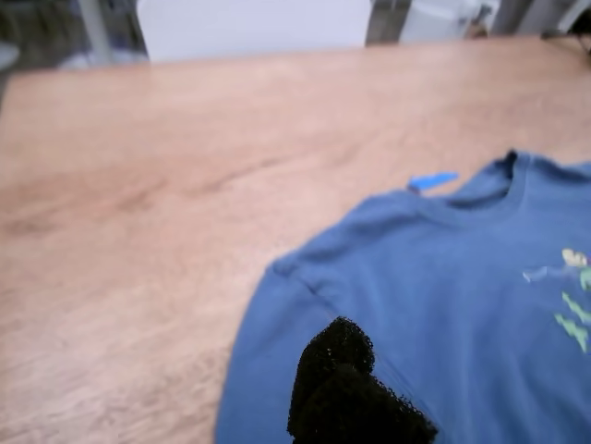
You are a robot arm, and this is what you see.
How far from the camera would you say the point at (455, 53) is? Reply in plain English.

Roughly 0.611 m from the viewpoint.

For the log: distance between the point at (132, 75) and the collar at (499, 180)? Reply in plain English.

Around 0.473 m.

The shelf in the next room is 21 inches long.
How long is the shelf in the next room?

The shelf in the next room is 21 inches long.

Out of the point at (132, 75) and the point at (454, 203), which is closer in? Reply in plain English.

Closer: the point at (454, 203)

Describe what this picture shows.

A blue long-sleeved or short-sleeved top with a small design on its front lies on a light wooden table, with a white chair behind the table and a dark shape at the bottom edge.

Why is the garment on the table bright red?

It isn't red; the garment is blue.

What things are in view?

Blue top, wooden table, white chair, small bright blue object, dark shape at the bottom.

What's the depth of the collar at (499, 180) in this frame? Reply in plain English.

The depth is 0.344 m.

